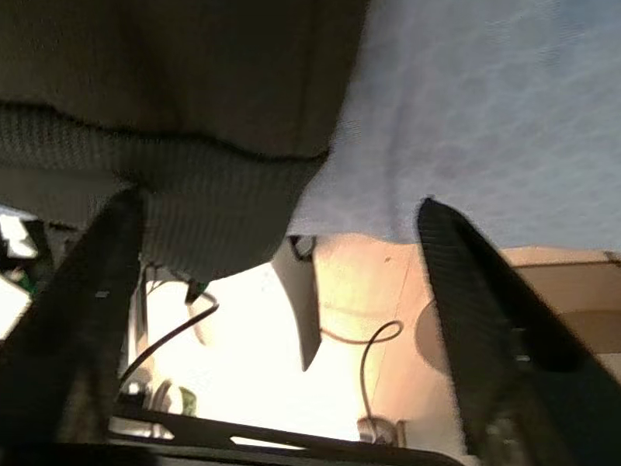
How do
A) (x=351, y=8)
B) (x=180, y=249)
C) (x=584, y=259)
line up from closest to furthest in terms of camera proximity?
1. (x=351, y=8)
2. (x=180, y=249)
3. (x=584, y=259)

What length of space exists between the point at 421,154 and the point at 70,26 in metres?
0.082

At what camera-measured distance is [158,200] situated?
110 mm

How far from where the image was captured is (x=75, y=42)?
0.087m

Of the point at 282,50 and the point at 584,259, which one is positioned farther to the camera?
the point at 584,259

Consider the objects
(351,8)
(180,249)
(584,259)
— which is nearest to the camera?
(351,8)

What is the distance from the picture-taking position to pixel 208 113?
10.1 centimetres

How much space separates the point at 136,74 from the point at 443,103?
0.208 feet

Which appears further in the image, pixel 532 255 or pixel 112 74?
pixel 532 255

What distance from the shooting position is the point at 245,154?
0.108m

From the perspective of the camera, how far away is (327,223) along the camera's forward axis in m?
0.158

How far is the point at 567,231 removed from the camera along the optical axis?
0.160 meters

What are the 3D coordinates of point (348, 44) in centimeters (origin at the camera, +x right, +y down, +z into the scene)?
(0.6, -3.5, 9.4)

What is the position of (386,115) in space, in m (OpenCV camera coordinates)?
(0.016, -0.026, 0.114)

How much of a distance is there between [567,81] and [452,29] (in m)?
0.026

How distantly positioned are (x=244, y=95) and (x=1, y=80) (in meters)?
0.047

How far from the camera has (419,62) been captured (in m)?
0.101

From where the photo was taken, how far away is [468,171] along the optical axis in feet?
0.429

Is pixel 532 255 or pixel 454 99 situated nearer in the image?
pixel 454 99

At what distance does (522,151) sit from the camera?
0.123 metres

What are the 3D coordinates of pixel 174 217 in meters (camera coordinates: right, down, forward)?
(-0.032, -0.003, 0.115)

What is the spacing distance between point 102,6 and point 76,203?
0.058 m
